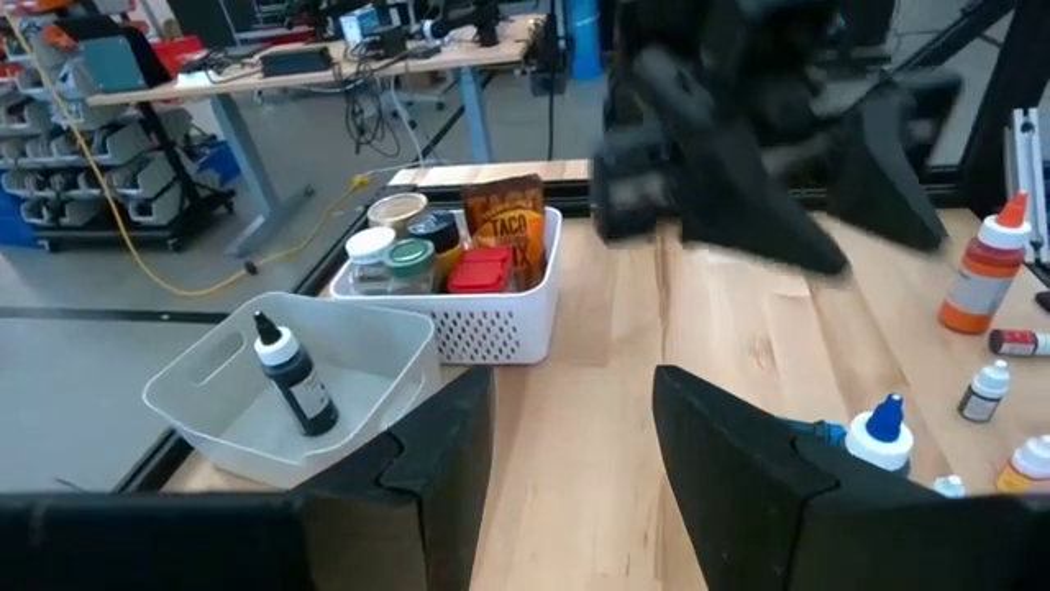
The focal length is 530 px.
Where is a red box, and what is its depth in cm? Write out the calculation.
Position in the image: (478, 270)
Opposite edges: (453, 269), (511, 269)
Size in pixels = 511 − 453 = 58 px
True size ≈ 5.0 cm
Depth = focal length × true size ÷ size in pixels = 530 × 5.0 ÷ 58 = 45.7 cm
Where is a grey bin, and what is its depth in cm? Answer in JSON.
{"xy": [215, 394], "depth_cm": 43.8}
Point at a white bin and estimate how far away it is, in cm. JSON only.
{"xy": [476, 329], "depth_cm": 45.2}
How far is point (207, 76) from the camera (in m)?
2.112
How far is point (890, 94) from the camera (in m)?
0.248
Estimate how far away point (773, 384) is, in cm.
42.2
